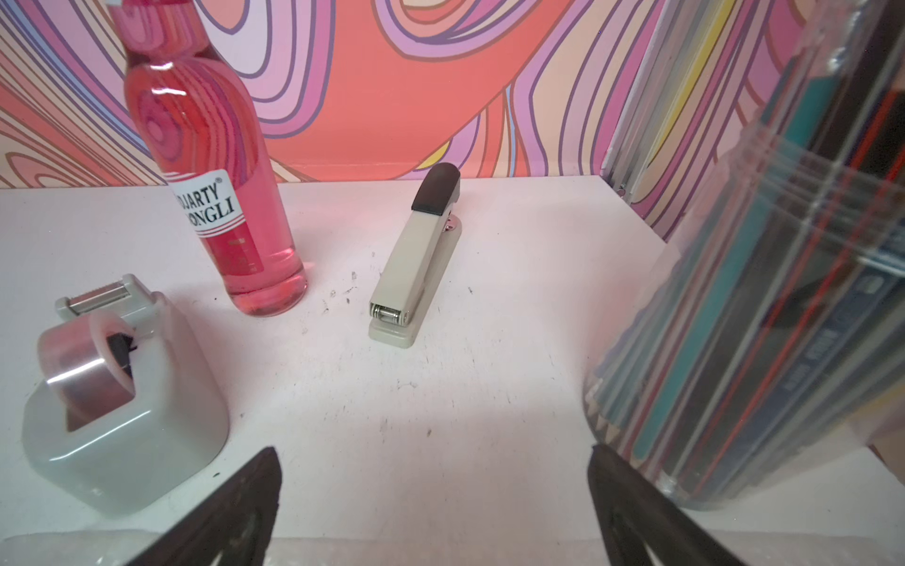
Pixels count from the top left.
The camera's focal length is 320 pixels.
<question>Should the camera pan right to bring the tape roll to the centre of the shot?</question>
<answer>No.</answer>
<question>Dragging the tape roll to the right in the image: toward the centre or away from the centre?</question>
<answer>Toward the centre.</answer>
